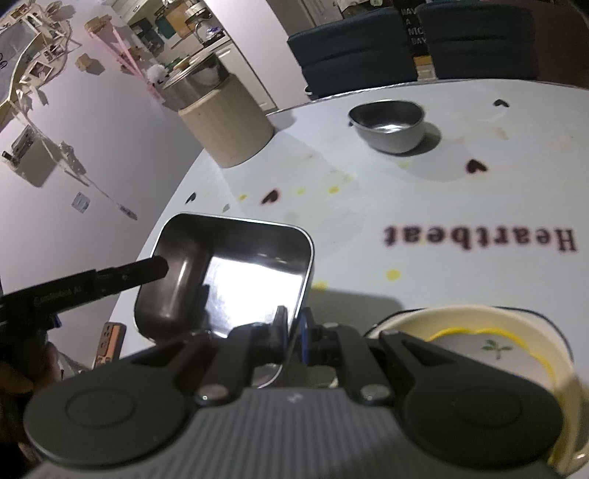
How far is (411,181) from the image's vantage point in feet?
1.049

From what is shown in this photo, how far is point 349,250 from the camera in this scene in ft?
1.013

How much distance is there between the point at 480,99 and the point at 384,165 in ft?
0.795

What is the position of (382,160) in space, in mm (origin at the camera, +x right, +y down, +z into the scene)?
(123, -130, 359)

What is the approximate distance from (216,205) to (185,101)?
203mm

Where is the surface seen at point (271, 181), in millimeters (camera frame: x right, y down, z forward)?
(-41, -116, 445)

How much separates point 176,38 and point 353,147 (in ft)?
9.814

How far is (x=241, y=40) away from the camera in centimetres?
162.2

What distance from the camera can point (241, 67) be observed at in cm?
188.8

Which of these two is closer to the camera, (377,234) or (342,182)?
(377,234)

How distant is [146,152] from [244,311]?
96.7 cm

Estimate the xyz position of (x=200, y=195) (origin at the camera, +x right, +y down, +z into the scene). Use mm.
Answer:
(-196, -116, 533)

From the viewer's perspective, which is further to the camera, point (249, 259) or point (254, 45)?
point (254, 45)

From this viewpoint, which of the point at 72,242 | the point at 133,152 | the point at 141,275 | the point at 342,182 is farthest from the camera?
the point at 133,152

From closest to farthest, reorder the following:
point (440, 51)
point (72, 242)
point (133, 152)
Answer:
point (440, 51), point (72, 242), point (133, 152)

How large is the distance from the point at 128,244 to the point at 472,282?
1.006 meters

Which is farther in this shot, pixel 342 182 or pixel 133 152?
pixel 133 152

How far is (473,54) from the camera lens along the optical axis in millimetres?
501

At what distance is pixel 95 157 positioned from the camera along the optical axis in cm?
71.5

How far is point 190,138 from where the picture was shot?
1058 millimetres

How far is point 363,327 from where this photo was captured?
254 millimetres

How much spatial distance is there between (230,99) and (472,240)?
43.2 centimetres

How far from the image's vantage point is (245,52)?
1.720 m
